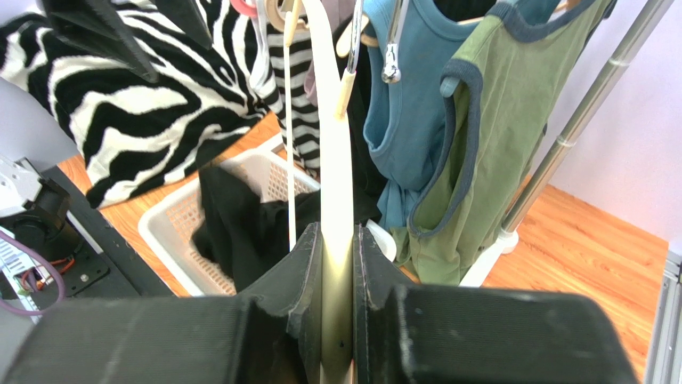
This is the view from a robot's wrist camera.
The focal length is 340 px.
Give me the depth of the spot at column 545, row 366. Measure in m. 0.030 m
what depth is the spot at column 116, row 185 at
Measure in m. 0.685 m
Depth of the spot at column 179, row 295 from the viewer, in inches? 22.7 in
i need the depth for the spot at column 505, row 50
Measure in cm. 33.9 cm
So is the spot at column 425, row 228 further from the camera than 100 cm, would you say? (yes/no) no
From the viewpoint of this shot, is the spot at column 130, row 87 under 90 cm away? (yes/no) yes
